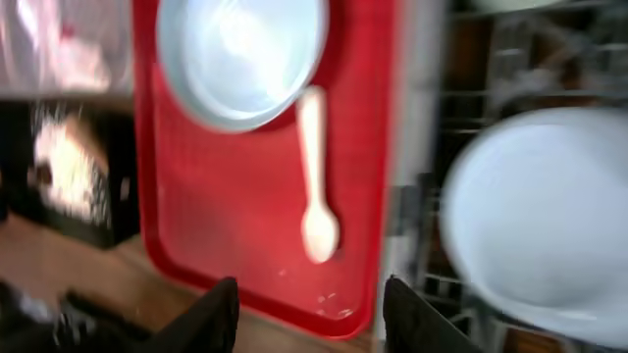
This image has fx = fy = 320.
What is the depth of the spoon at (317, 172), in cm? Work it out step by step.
True size ≈ 16.0 cm
Opposite edges: (314, 86), (321, 261)
Size in pixels = √((321 - 314)² + (261 - 86)²) = 175 px
Distance from the camera = focal length × true size / size in pixels = 320 × 16.0 / 175 = 29.3 cm
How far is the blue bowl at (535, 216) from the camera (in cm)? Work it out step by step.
True size ≈ 10.1 cm
Opposite edges: (533, 112), (533, 324)
Size in pixels = 324 - 112 = 212 px
Distance from the camera = focal length × true size / size in pixels = 320 × 10.1 / 212 = 15.2 cm
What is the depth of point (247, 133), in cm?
32.6
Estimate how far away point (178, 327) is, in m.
0.063
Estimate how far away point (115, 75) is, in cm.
37.3
